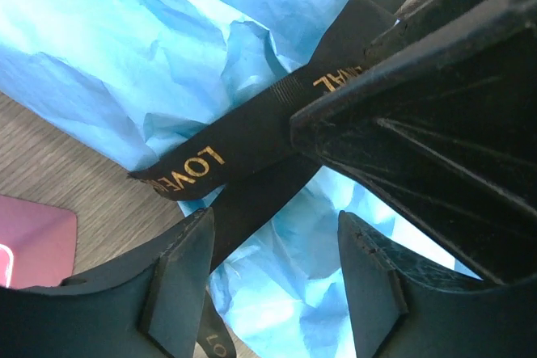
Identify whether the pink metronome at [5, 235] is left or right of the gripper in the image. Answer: left
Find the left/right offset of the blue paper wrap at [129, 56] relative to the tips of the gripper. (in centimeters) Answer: 5.1 to the left
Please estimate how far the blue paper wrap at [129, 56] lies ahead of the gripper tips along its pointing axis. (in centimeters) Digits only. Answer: 3.2
